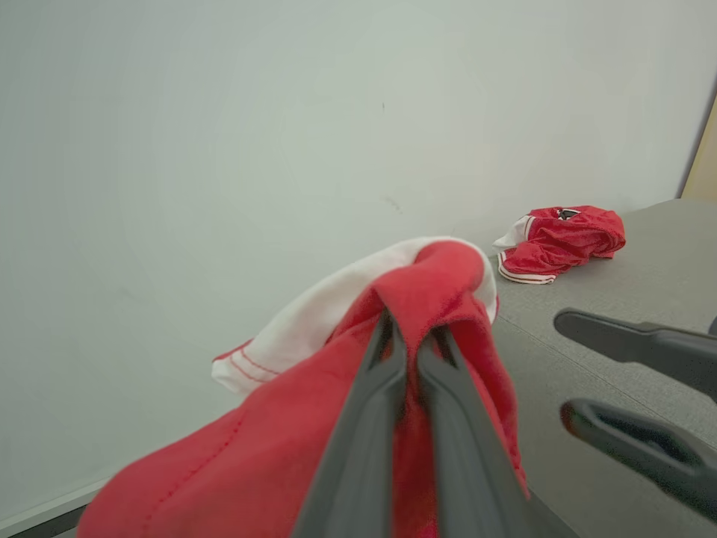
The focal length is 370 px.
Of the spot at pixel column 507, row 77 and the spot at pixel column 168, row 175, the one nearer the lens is the spot at pixel column 168, row 175.
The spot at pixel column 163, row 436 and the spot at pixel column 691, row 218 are 122.3 centimeters apart.
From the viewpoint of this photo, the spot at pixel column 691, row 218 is 78.8 centimeters away.
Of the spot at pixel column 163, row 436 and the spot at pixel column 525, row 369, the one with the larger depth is the spot at pixel column 163, row 436.
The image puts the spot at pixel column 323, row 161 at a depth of 59.2 centimeters.
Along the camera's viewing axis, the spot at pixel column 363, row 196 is 65.1 centimeters out.
